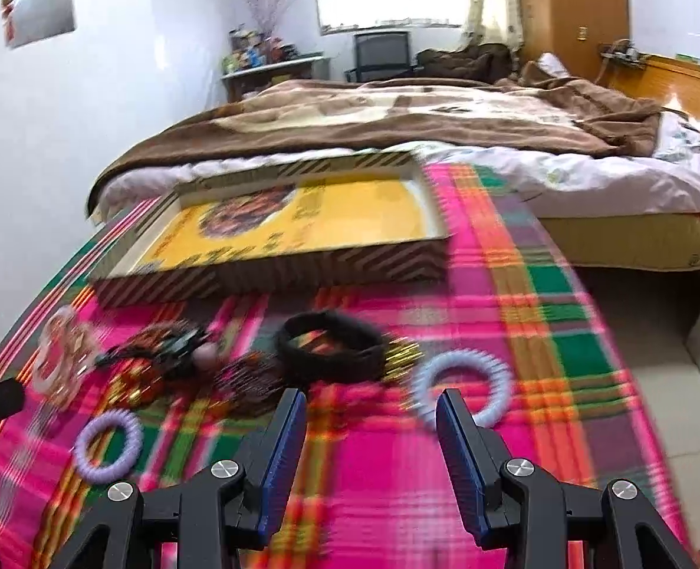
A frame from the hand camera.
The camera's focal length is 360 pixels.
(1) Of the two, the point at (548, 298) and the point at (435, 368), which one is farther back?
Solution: The point at (548, 298)
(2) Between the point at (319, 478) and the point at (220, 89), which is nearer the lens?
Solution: The point at (319, 478)
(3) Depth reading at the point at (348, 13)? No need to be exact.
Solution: 91 inches
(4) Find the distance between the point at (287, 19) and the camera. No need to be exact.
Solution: 92 inches
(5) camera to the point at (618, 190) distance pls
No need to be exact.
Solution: 24 inches
